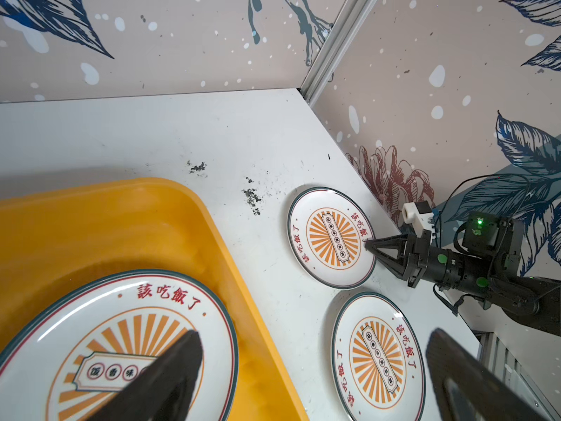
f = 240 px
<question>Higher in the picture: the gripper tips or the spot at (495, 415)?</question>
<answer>the gripper tips</answer>
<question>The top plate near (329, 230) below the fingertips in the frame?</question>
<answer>no</answer>
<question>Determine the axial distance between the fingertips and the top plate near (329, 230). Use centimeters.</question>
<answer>31 centimeters</answer>
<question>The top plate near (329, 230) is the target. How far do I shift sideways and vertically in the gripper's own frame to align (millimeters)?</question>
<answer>right by 31 millimeters and down by 150 millimeters</answer>
